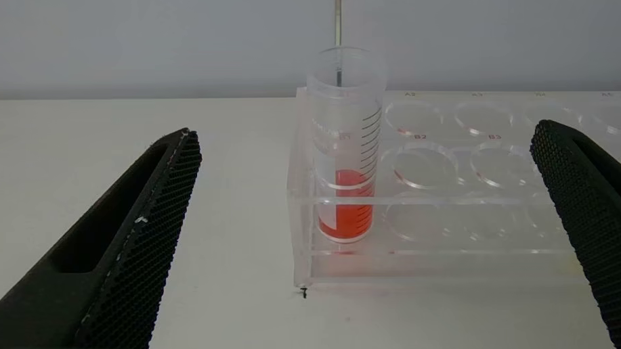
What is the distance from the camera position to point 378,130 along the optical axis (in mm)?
181

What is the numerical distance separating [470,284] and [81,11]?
1.063ft

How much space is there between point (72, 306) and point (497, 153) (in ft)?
0.934

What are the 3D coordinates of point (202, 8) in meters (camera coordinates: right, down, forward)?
(-0.079, -0.122, 0.323)

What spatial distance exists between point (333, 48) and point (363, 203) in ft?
0.622

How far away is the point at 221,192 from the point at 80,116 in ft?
0.494

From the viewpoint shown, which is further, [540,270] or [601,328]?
[540,270]

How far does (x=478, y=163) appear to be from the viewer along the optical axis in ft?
0.962

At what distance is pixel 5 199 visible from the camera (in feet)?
0.959

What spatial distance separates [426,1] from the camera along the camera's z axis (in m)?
0.315

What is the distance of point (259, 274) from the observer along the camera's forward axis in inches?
9.59

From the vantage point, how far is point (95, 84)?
14.61 inches

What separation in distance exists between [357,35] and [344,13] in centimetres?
2.1

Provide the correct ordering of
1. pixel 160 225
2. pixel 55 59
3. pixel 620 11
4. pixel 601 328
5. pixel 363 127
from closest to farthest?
pixel 160 225 < pixel 363 127 < pixel 601 328 < pixel 620 11 < pixel 55 59

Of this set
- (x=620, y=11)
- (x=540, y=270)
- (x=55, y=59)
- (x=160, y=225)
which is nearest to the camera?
(x=160, y=225)

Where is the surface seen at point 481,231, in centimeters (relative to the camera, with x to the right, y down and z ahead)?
(10.0, 3.3, 25.3)

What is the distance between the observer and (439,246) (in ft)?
0.814

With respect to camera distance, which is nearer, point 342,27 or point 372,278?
point 372,278

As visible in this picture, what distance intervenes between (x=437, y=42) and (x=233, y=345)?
0.261 m

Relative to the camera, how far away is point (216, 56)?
1.152ft

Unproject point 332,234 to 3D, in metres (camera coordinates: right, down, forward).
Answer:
(0.011, 0.029, 0.219)

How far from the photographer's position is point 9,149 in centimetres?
32.8

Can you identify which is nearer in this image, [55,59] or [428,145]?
[428,145]
